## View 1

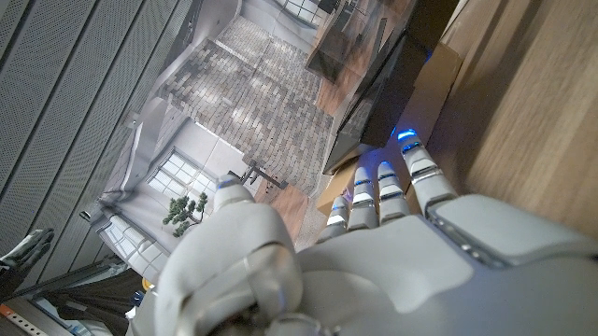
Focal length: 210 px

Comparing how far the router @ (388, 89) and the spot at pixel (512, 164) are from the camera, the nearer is the spot at pixel (512, 164).
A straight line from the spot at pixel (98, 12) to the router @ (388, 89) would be 1.739 m long.
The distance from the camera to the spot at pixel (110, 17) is 1.211 m.
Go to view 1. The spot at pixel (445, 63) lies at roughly 0.248 m from the camera.
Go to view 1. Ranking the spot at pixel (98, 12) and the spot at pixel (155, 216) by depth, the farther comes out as the spot at pixel (98, 12).
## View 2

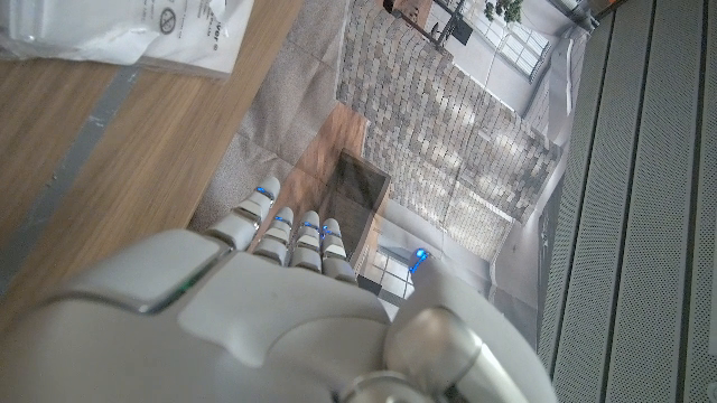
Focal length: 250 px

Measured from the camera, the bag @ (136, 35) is 0.166 m away.
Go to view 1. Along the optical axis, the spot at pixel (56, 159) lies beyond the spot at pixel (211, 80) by 0.479 m.
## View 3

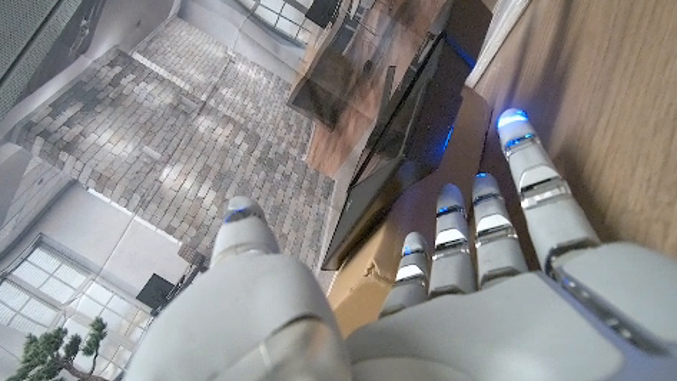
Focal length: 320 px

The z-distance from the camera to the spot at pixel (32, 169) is 0.730 m.
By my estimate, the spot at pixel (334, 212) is 0.731 m from the camera.
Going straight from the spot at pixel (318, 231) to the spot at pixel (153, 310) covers 0.378 m.
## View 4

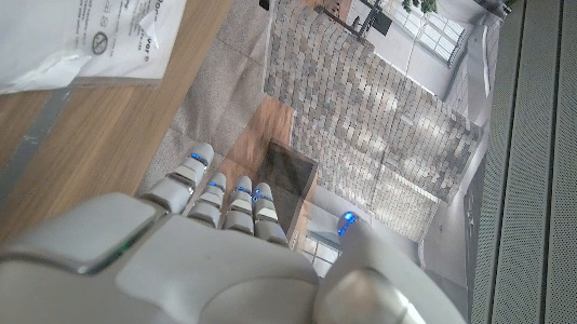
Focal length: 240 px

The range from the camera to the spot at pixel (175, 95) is 0.428 m.
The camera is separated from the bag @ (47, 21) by 0.143 m.
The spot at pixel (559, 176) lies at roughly 1.170 m from the camera.
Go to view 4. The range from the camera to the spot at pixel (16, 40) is 0.129 m.
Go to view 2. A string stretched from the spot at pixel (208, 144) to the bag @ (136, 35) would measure 0.219 m.
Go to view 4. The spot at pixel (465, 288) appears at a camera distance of 0.619 m.
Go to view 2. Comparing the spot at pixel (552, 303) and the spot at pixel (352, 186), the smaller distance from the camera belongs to the spot at pixel (352, 186).
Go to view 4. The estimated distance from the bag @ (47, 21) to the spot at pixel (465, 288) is 0.859 m.
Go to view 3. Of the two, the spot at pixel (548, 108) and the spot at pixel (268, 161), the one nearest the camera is the spot at pixel (548, 108).
